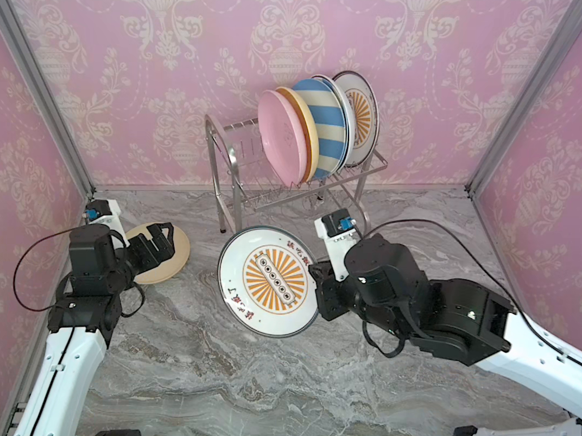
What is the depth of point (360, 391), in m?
0.854
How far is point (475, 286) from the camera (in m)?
0.444
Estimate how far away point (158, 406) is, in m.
0.841
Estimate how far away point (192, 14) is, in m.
0.878
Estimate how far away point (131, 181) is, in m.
1.276
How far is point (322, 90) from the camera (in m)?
0.775
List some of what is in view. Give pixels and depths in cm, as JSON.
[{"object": "yellow plate", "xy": [311, 133], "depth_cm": 73.3}, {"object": "blue white striped plate", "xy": [328, 114], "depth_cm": 79.3}, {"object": "pink plate", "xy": [277, 130], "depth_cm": 87.5}]
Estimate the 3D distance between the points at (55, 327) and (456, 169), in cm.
115.4
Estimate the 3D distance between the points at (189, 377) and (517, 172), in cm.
98.9
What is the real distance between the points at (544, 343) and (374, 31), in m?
0.740
